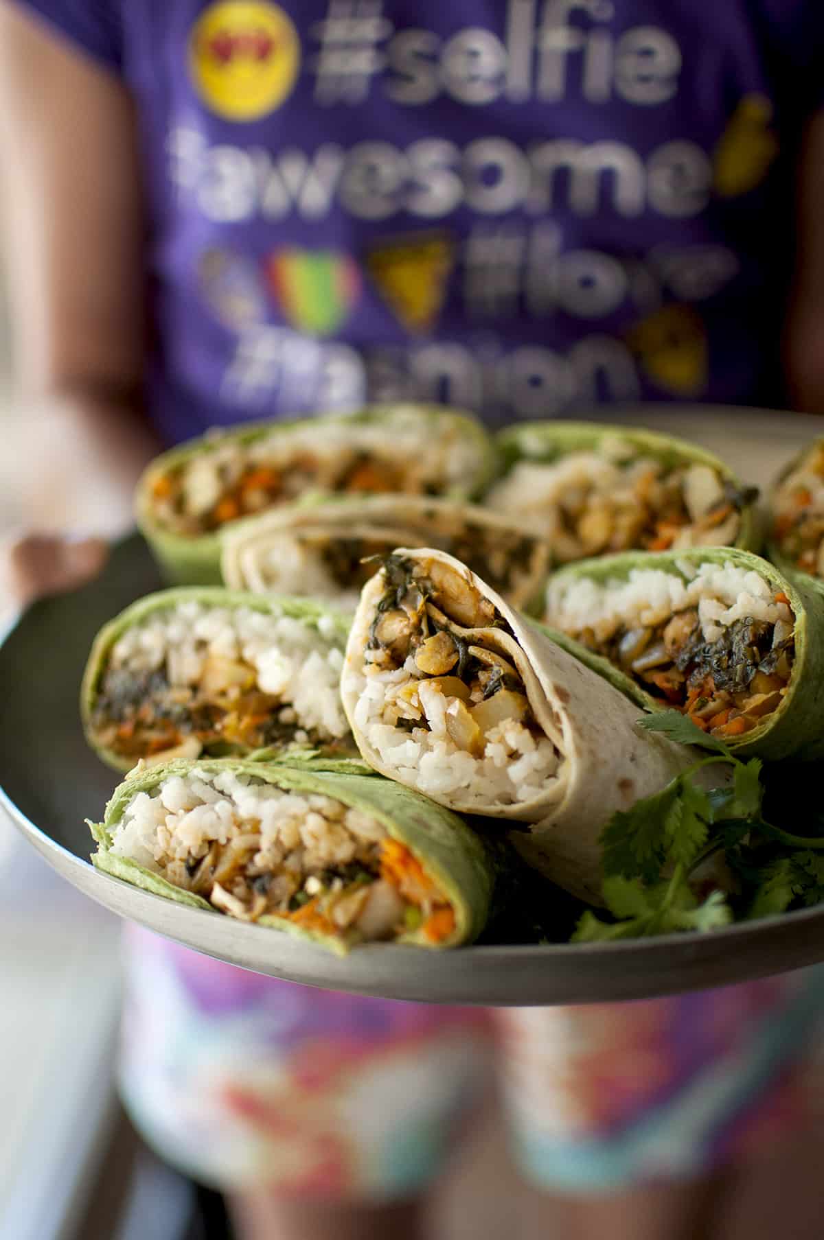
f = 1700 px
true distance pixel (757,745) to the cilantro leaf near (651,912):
2.4 inches.
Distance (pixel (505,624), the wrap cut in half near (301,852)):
2.7 inches.
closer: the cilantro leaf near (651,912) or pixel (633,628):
The cilantro leaf near (651,912).
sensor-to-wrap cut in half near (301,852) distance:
14.4 inches.
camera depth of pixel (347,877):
14.1 inches.
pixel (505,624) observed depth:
15.1 inches.
